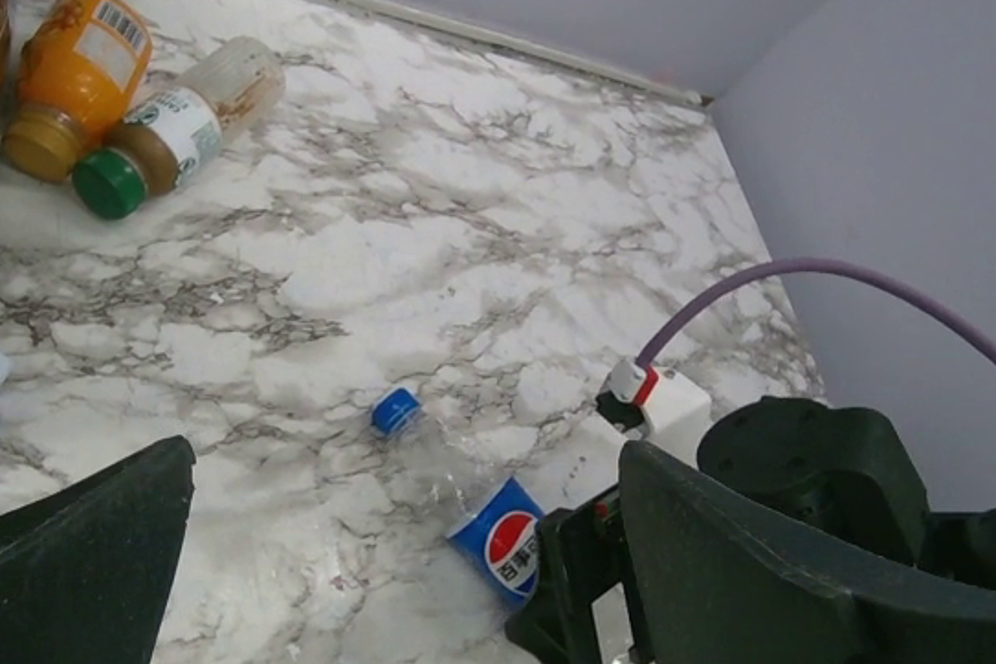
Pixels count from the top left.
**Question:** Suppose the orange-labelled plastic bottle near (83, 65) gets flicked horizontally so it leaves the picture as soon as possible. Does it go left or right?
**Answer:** Left

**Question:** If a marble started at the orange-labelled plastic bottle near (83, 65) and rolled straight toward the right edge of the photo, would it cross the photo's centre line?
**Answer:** Yes

